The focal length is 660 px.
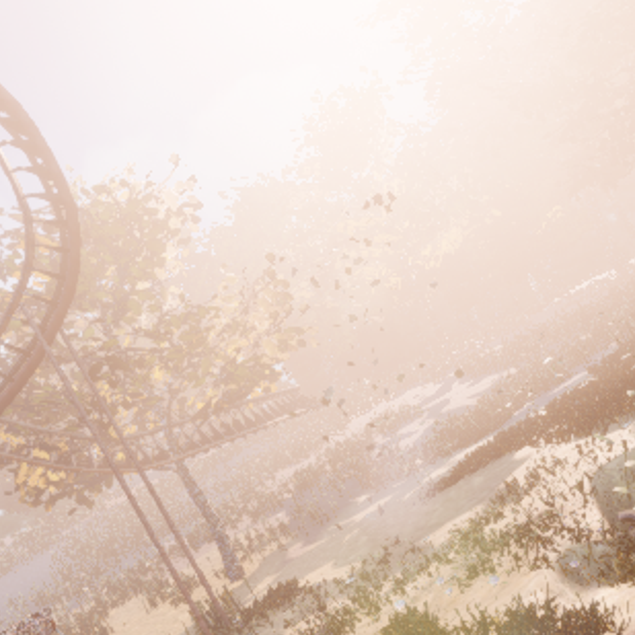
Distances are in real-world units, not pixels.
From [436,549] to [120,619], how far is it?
22048 mm

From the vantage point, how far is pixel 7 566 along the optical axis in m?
62.7

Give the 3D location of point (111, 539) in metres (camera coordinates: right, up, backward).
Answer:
(-16.27, -18.07, -53.38)

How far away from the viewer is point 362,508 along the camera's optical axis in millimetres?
31627

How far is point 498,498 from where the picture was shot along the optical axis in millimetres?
17357

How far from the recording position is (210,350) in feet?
104

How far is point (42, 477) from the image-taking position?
2925 centimetres

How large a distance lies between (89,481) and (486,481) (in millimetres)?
20640

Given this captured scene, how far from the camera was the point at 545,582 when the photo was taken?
10.5 m

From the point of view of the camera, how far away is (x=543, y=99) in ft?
178

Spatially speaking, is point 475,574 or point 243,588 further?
point 243,588

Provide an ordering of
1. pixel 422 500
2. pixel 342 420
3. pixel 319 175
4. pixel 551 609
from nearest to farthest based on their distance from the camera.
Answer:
pixel 551 609, pixel 422 500, pixel 342 420, pixel 319 175

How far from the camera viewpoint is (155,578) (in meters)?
36.8

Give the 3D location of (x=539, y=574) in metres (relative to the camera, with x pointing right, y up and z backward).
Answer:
(3.85, -4.46, -10.73)

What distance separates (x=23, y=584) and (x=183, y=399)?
27390 millimetres

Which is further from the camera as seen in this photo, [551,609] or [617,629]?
[551,609]

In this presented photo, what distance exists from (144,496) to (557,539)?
61.6 m

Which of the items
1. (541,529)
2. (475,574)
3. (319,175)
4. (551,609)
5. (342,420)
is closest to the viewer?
(551,609)

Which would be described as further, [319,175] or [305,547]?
[319,175]

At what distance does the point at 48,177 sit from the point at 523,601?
1904 centimetres

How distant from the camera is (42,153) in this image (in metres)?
21.8

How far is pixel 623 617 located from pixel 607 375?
57.1 feet

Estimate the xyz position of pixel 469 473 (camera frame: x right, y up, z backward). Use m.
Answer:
(5.45, -5.61, -22.54)
